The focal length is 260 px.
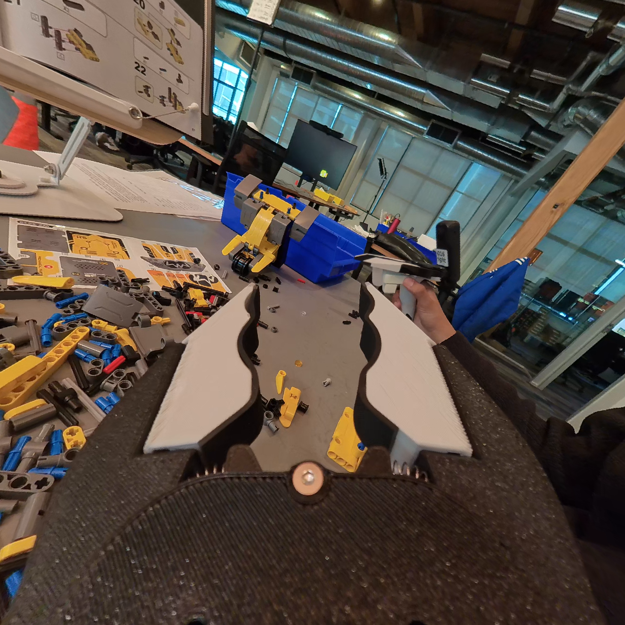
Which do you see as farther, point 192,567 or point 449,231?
point 449,231

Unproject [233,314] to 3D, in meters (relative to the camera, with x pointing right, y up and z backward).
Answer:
(-0.032, -0.001, -0.106)

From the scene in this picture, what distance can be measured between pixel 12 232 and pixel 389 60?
5408 mm

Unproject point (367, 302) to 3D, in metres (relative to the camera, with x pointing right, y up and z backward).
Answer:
(0.025, 0.005, -0.120)

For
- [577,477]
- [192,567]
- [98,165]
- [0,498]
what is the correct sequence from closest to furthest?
[192,567] → [0,498] → [577,477] → [98,165]

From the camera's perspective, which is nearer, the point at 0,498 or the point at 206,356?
the point at 206,356

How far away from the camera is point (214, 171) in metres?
2.095

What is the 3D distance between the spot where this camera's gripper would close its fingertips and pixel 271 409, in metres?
0.114

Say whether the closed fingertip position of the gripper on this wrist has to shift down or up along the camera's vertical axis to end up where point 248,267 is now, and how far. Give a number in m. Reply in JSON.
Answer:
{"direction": "up", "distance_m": 0.053}

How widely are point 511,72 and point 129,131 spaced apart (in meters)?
4.942

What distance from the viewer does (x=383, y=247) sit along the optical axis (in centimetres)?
168.3

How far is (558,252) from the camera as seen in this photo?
477.7 centimetres

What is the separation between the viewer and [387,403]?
0.235 feet

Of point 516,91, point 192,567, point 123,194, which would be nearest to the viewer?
point 192,567

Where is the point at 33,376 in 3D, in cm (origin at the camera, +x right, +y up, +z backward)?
(-15.9, -3.6, -14.9)

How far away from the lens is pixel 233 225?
0.566 metres

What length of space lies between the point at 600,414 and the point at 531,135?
5.148 metres

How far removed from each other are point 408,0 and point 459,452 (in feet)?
16.009

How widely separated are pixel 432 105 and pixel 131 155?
467.3 cm

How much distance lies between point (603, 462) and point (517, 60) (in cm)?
490.5

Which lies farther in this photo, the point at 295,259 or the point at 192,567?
the point at 295,259

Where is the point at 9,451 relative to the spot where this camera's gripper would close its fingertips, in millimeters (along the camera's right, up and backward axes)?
(-141, -79, 31)

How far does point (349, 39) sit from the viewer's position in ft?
12.865

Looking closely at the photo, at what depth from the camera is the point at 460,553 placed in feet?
0.140

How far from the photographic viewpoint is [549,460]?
0.331 m

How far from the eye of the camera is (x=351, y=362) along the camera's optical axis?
0.335 meters

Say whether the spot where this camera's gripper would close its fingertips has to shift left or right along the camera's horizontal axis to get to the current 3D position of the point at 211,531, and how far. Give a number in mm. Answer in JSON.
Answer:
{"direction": "left", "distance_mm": 17}
